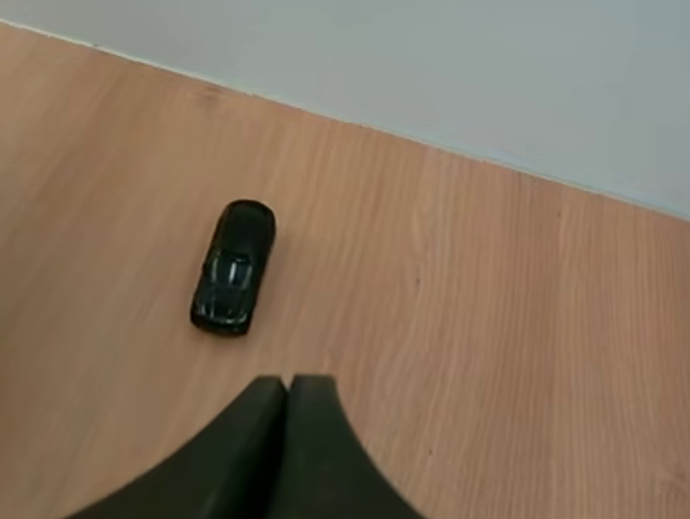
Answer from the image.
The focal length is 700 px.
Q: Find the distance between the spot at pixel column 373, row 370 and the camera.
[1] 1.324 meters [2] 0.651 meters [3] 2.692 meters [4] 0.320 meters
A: [4] 0.320 meters
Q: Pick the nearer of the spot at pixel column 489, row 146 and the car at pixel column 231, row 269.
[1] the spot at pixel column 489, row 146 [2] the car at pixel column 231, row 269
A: [2] the car at pixel column 231, row 269
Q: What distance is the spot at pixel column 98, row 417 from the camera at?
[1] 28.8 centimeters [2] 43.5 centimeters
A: [1] 28.8 centimeters
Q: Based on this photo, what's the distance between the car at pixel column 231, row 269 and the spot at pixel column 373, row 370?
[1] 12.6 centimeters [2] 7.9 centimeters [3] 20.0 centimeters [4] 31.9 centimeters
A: [2] 7.9 centimeters
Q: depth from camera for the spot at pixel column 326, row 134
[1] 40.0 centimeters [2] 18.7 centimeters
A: [1] 40.0 centimeters
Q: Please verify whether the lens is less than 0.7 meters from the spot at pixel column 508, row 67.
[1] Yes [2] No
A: [1] Yes
